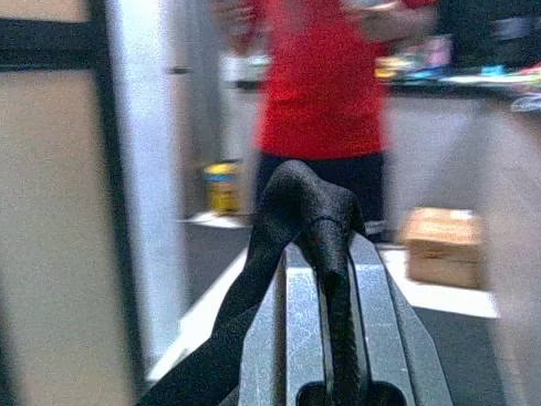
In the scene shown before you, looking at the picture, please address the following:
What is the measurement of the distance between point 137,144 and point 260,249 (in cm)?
100.4

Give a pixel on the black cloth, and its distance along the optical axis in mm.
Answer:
(302, 212), 103 mm

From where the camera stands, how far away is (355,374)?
7.1cm

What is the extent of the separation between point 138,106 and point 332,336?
1.056 m

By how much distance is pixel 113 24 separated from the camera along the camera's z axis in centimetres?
94.8

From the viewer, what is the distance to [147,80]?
1071mm

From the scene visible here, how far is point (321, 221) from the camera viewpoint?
3.69 inches

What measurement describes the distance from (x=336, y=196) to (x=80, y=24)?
95.0 cm

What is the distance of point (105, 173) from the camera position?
999 millimetres

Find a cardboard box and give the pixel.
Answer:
(449, 246)

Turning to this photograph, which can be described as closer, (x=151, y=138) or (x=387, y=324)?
(x=387, y=324)

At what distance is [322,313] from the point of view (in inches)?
3.11

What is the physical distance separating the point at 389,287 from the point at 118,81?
1.011 m

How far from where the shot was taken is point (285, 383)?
6.8 cm

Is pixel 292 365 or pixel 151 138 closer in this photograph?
pixel 292 365

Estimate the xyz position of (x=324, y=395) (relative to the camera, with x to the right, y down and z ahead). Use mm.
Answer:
(8, 29, 69)

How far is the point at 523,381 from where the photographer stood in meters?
1.174

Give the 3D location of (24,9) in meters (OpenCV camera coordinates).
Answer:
(-0.446, -0.352, 0.797)

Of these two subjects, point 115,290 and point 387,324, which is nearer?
point 387,324
